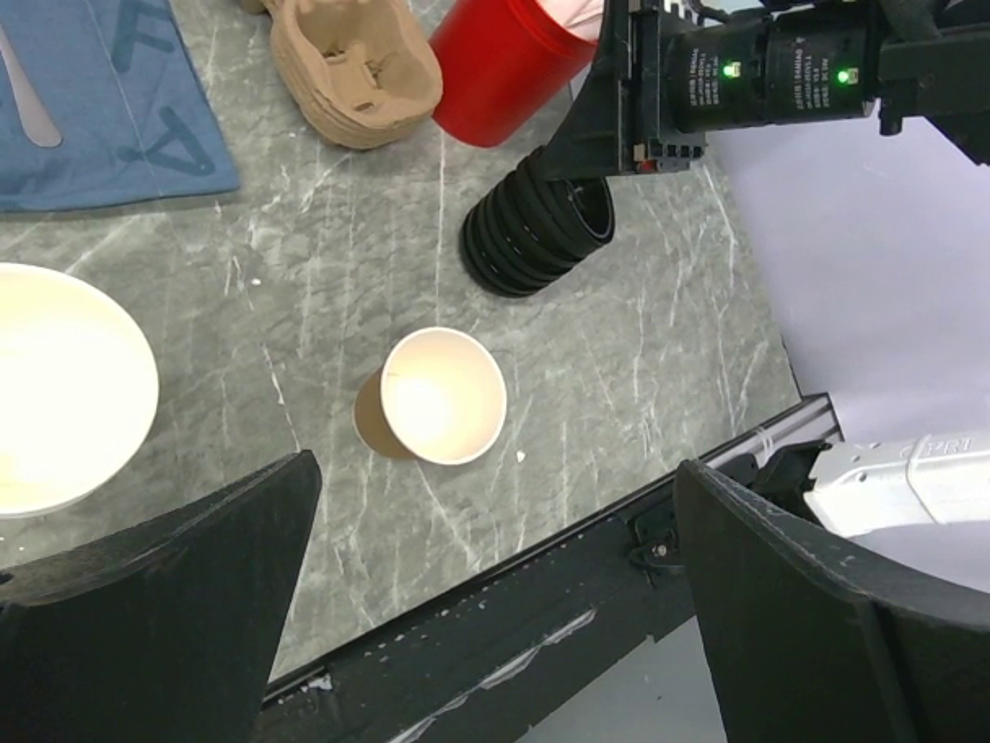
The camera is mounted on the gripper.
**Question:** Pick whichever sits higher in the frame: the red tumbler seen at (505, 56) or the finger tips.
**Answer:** In the frame, the red tumbler seen at (505, 56) appears higher than the finger tips.

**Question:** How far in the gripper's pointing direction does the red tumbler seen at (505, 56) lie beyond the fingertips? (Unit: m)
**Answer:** Something like 0.412m.

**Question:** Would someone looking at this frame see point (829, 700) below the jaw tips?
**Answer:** Yes.

